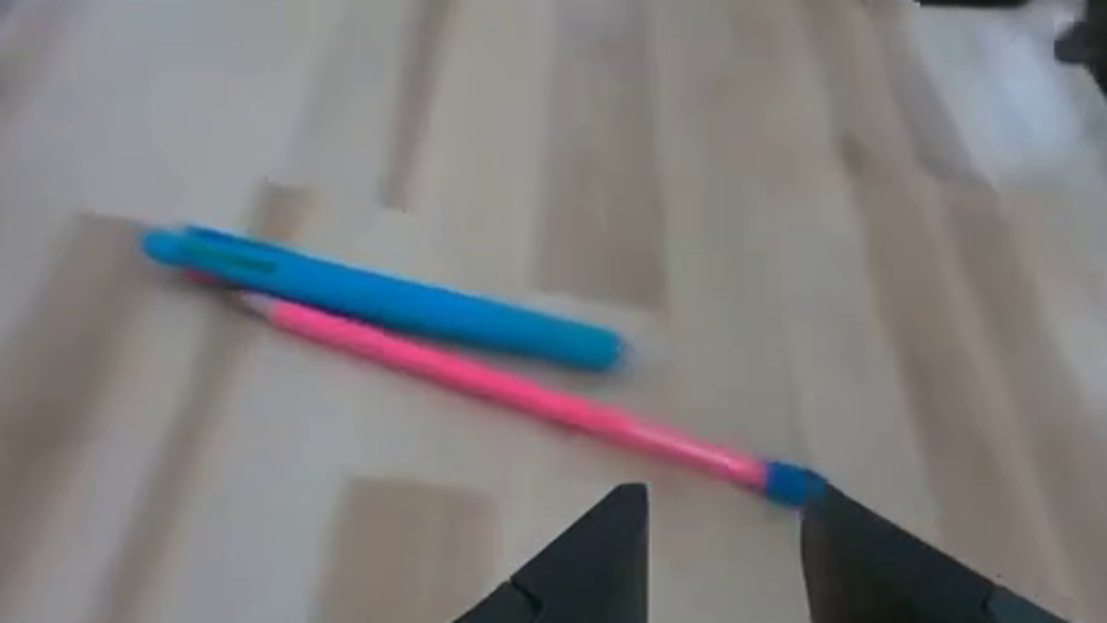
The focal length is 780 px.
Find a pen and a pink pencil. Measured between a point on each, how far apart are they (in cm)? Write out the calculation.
Pen: pixel (394, 303), depth: about 22.1 cm
Pink pencil: pixel (787, 482), depth: about 22.9 cm
Gap in the image plane: about 12.4 cm
Depth gap = 22.9 - 22.1 = 0.8 cm
Total distance = sqrt(gap in the image plane^2 + depth gap^2) = sqrt(12.4^2 + 0.8^2) = 12.4 cm
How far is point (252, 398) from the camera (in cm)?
20.2
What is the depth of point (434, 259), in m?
0.249
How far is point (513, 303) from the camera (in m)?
0.247
